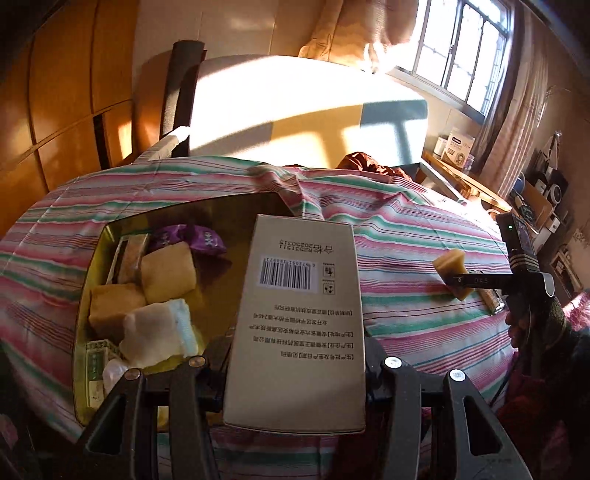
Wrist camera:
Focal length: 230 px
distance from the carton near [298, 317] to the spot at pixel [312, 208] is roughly 12.5 in
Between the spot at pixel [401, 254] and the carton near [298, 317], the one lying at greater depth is the spot at pixel [401, 254].
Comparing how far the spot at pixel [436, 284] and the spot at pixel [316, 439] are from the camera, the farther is the spot at pixel [436, 284].
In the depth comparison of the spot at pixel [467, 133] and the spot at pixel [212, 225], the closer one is the spot at pixel [212, 225].
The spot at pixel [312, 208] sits 15.1 in from the camera.
